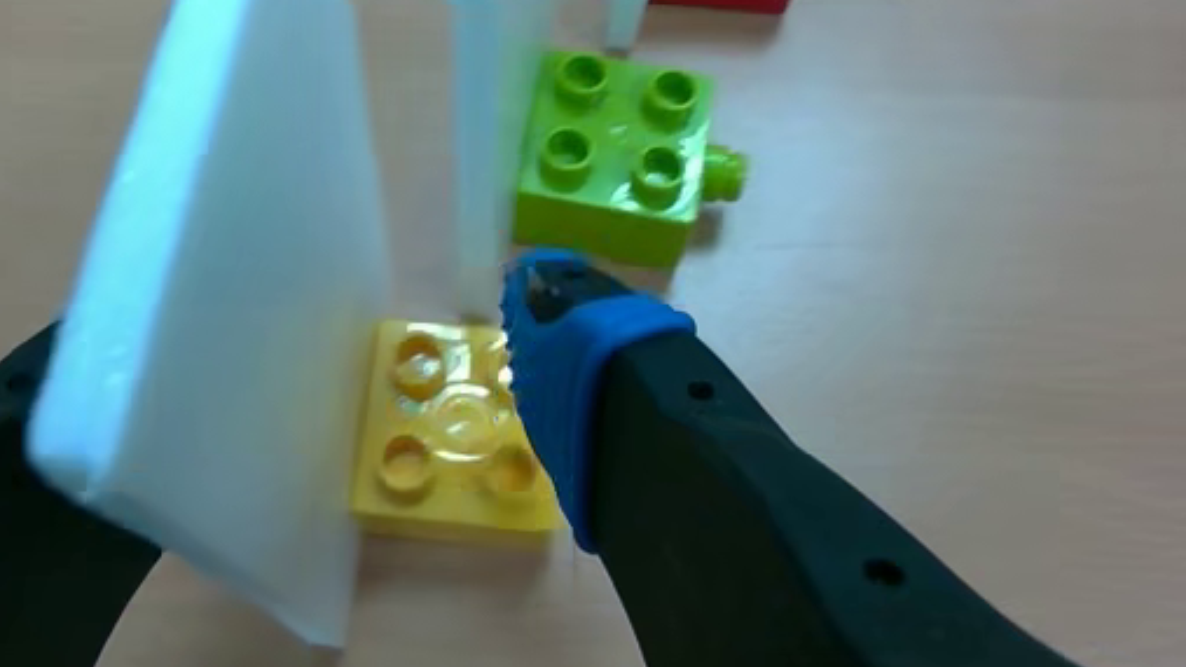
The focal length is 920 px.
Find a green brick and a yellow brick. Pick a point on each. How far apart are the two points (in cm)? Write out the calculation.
Green brick: at (614, 172), depth ≈ 16.7 cm
Yellow brick: at (447, 466), depth ≈ 15.3 cm
Offset in the image plane ≈ 5.9 cm
Depth offset = 16.7 − 15.3 = 1.4 cm
Distance = √(offset in the image plane² + depth offset²) = √(5.9² + 1.4²) = 6.1 cm
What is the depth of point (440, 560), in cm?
16.4
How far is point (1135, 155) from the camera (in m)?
0.191
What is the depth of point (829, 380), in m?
0.174
